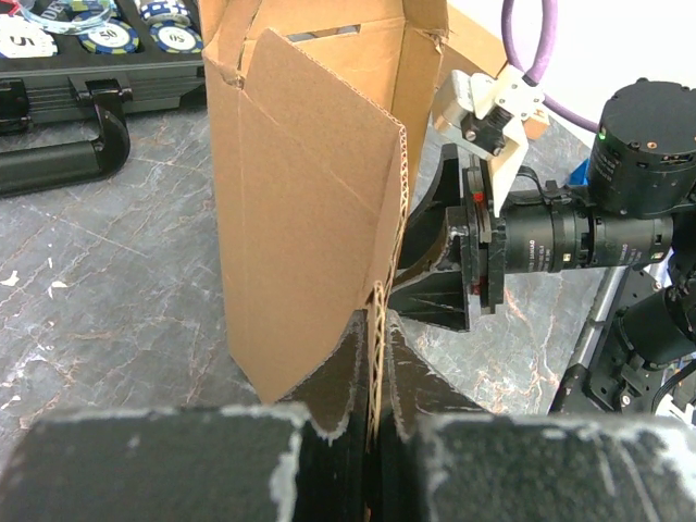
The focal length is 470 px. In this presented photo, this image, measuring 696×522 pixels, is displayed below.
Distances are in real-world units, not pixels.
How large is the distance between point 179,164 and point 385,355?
33.4 centimetres

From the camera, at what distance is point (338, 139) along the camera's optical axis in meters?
0.14

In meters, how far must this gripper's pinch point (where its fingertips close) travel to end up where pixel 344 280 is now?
0.02

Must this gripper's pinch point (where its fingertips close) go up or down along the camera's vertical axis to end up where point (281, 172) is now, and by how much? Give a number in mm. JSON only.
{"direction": "up", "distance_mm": 50}

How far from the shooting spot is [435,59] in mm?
252

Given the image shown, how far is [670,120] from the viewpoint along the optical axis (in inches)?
8.97

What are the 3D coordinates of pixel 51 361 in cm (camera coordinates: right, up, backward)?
(-17.4, -5.9, -28.8)

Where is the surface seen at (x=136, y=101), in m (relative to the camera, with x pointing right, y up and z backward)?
(-0.161, 0.122, -0.371)

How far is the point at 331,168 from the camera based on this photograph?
0.15 metres

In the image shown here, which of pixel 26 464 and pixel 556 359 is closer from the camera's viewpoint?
pixel 26 464

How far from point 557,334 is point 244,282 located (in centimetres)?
32.6

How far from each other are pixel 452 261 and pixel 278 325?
0.12m

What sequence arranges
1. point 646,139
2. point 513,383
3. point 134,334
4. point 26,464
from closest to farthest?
point 26,464 < point 646,139 < point 134,334 < point 513,383

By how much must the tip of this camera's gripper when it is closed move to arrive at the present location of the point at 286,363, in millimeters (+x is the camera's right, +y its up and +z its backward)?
(-40, -33, -90)

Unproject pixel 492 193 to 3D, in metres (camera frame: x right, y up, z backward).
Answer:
(0.084, 0.039, -0.268)

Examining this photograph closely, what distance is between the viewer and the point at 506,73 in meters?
0.24

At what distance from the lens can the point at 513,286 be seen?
0.44 meters

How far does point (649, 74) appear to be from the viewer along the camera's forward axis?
1.854 feet

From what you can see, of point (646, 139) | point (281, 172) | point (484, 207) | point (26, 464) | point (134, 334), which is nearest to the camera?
point (26, 464)

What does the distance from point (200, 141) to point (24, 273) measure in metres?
0.17

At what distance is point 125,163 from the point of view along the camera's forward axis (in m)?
0.37

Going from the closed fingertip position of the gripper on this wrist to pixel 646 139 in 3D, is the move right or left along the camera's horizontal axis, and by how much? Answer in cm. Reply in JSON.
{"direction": "right", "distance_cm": 14.1}

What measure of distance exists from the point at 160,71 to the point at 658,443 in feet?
1.31

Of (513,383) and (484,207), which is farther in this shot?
(513,383)

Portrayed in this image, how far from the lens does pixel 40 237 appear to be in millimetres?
323

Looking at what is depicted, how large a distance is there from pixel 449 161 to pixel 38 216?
0.28 metres
